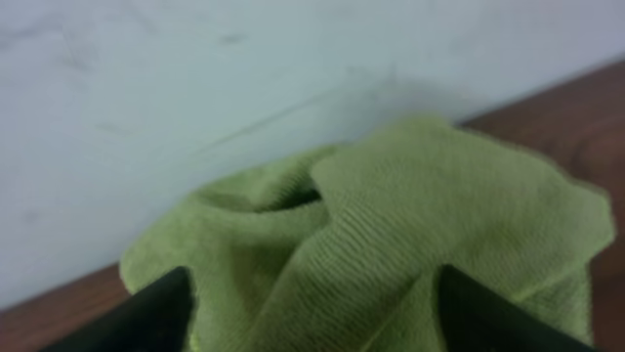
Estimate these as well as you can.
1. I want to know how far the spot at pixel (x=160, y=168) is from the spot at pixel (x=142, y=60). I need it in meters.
Roughly 0.057 m
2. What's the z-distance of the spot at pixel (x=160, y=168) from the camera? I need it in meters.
Roughly 0.167 m
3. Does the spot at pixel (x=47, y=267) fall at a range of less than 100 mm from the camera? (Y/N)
N
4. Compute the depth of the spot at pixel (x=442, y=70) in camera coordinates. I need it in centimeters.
Roughly 18.0 cm
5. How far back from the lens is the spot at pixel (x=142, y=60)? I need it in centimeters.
Roughly 13.3 cm
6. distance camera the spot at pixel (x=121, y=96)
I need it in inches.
Roughly 5.5 in
